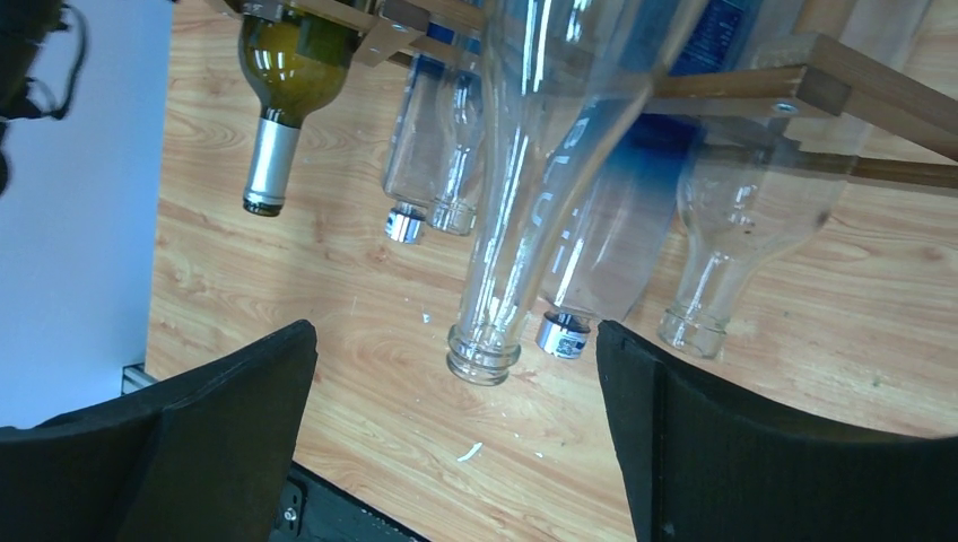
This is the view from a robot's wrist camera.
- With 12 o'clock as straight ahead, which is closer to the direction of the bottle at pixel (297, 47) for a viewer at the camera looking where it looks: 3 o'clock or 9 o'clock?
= 9 o'clock
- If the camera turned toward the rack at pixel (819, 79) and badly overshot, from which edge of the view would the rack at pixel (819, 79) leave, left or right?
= left
